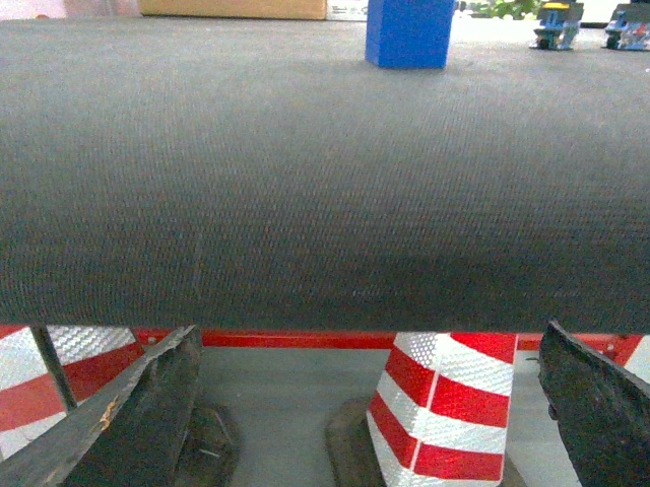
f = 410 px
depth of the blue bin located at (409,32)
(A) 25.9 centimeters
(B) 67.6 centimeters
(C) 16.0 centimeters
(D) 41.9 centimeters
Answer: A
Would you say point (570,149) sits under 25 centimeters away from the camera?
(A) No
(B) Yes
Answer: B
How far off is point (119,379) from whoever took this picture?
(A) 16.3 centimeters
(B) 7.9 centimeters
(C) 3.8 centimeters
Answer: B
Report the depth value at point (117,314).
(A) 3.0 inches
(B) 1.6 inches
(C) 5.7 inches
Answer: C
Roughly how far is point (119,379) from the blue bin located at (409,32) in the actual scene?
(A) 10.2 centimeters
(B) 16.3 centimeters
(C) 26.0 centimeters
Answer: C
